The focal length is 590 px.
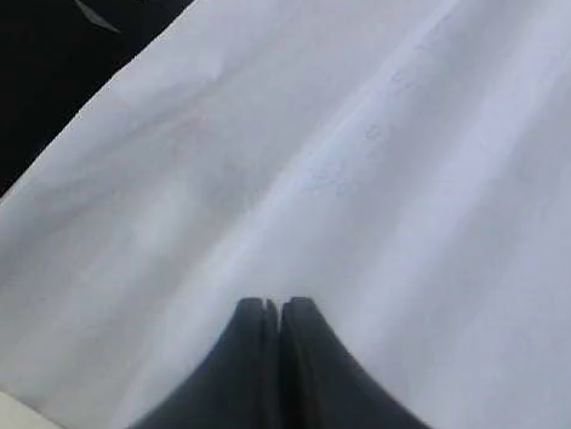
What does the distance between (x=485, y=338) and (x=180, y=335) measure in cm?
34.3

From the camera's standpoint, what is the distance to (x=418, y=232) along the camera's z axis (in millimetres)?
656

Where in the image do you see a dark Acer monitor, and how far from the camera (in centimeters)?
(21, 44), 70.7 centimeters

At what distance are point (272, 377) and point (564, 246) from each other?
665 mm

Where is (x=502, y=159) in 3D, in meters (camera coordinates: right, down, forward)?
(0.242, -0.061, 0.661)

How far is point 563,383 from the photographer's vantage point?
686 millimetres

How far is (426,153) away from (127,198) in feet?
1.069

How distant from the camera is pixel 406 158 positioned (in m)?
0.650

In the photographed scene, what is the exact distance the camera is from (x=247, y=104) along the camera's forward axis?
62.5 centimetres

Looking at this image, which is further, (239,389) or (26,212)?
(26,212)

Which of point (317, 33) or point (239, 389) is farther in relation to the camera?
point (317, 33)

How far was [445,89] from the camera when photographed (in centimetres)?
65.0

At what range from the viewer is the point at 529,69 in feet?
2.155

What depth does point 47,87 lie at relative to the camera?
71.1 centimetres

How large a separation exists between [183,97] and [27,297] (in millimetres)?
264

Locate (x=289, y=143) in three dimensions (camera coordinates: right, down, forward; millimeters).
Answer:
(3, -74, 632)

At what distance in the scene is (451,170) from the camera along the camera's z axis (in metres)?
0.656
